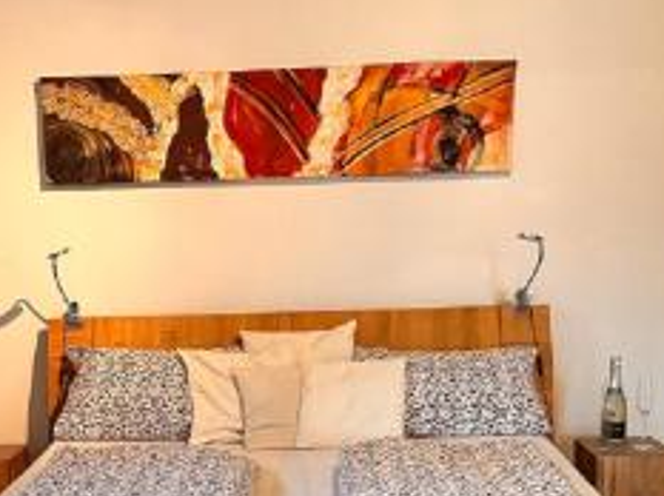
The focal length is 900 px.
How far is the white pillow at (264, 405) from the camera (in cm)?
298.8
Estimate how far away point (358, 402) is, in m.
2.96
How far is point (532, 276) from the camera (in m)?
3.32
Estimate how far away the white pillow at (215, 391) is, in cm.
304.9
